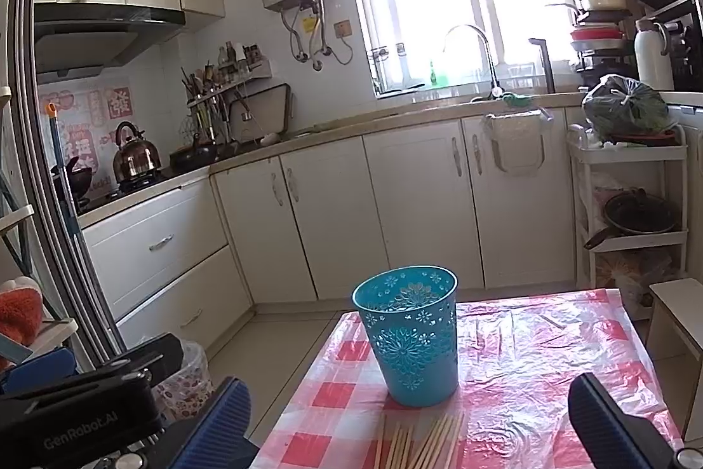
(1) What is the real-world size of the blue basket at its longest?
Solution: 7.5in
(2) Which of these is closer to the viewer: the blue basket or the small white stool?
Solution: The blue basket
(3) Set the gripper width for the blue basket: how wide is it?
Solution: 4.3in
